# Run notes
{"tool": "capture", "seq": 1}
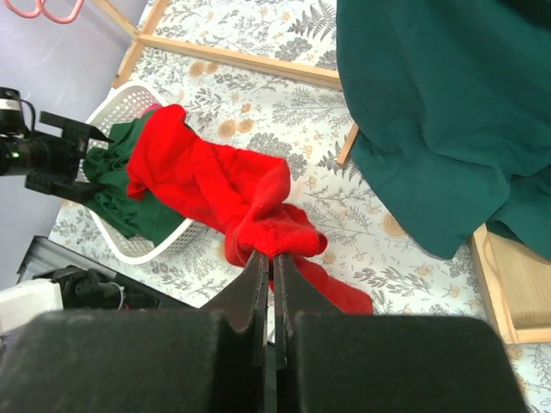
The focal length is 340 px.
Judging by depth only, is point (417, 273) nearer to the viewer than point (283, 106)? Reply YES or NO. YES.
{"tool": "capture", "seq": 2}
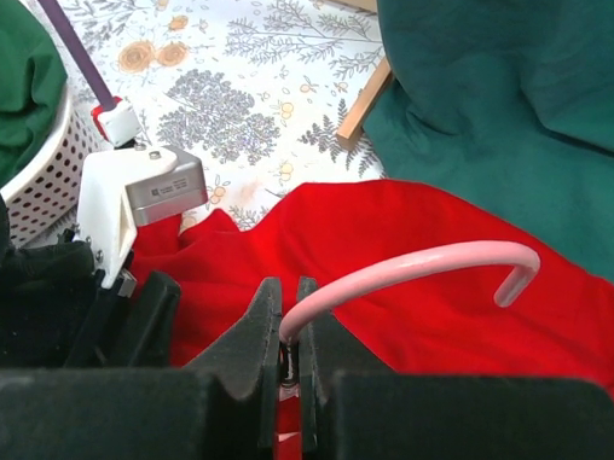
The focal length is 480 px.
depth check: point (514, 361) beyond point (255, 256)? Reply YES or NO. NO.
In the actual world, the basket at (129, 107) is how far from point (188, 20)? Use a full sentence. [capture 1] Measured point to point, the basket at (129, 107) and point (188, 20) are 0.261m apart.
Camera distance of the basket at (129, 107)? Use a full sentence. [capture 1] In camera coordinates, the basket at (129, 107) has a depth of 0.721m.
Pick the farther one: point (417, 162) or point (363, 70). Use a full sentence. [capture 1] Between point (417, 162) and point (363, 70), the object deeper in the scene is point (417, 162).
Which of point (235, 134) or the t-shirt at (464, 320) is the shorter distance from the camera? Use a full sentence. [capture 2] Of point (235, 134) and the t-shirt at (464, 320), the camera is closer to the t-shirt at (464, 320).
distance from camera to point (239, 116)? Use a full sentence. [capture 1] The distance from the camera to point (239, 116) comes out to 0.662m.
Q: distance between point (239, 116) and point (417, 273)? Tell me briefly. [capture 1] As the crow flies, point (239, 116) to point (417, 273) is 0.427m.
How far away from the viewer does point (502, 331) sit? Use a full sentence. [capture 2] Relative to the camera, point (502, 331) sits at a depth of 0.277m.
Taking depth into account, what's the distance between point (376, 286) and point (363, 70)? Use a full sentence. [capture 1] The actual distance between point (376, 286) and point (363, 70) is close to 0.298m.
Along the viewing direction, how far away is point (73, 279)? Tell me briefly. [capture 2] The camera sees point (73, 279) at a depth of 0.223m.
